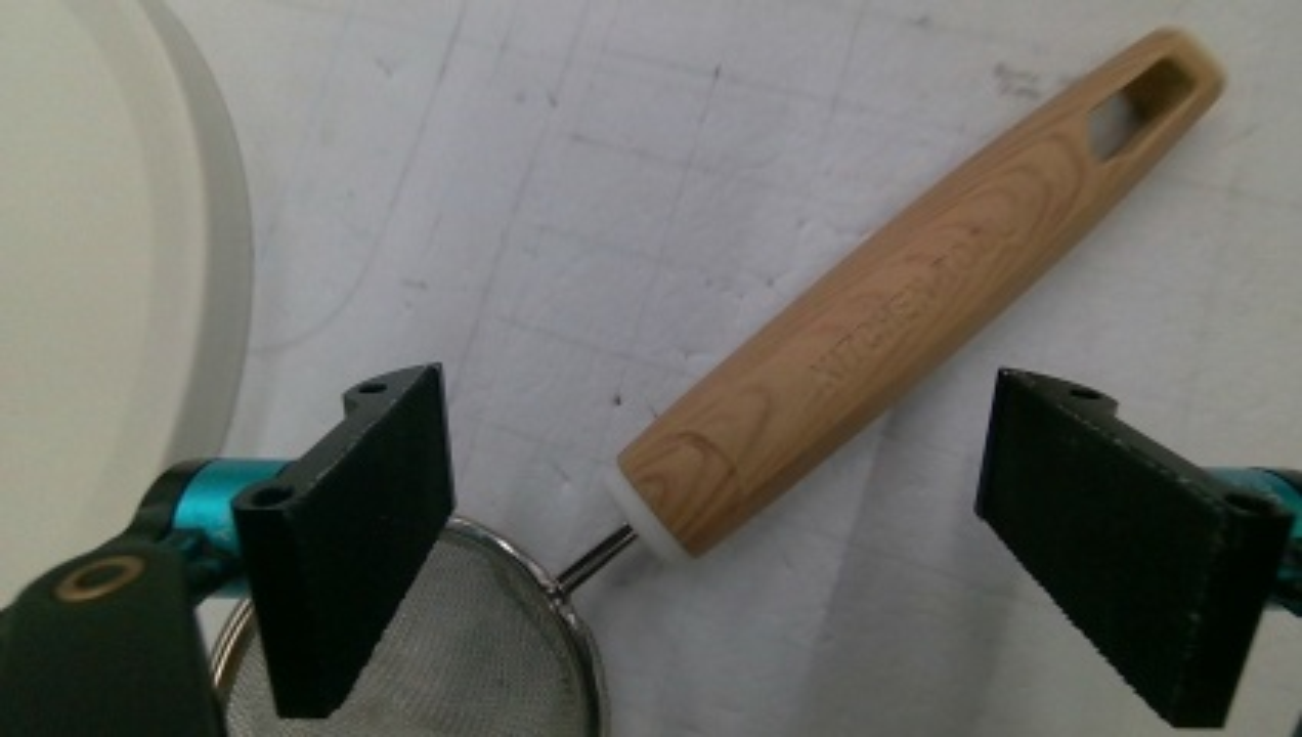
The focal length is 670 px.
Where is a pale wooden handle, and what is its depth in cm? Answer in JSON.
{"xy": [947, 265], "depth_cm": 10.4}
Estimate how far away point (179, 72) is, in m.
0.135
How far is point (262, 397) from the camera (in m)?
0.132
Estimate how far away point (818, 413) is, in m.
0.102
